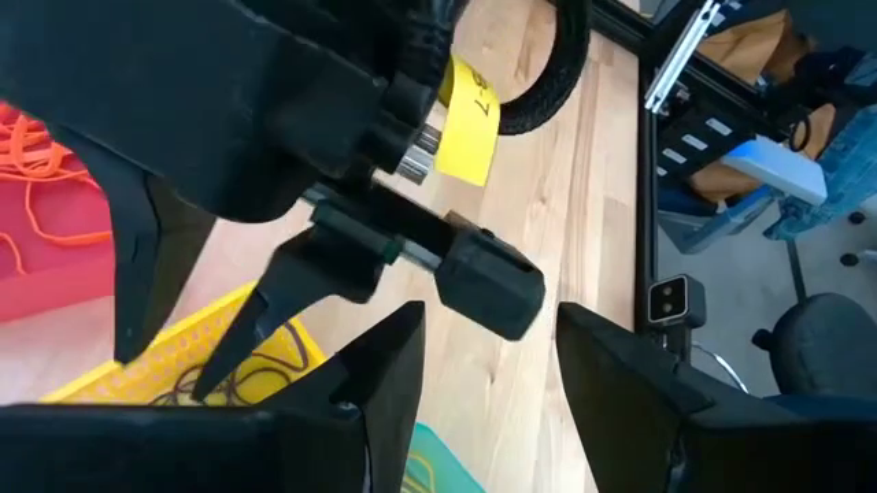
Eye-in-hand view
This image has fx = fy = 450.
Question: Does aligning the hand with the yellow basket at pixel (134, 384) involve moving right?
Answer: No

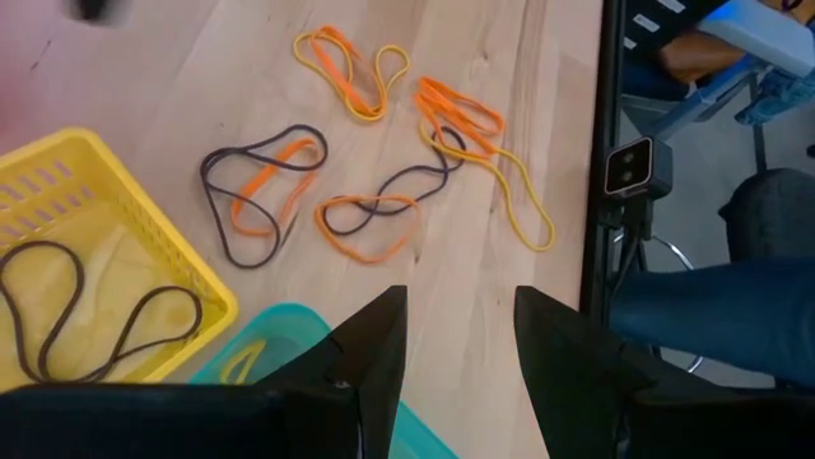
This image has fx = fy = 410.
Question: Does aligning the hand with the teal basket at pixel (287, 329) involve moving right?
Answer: No

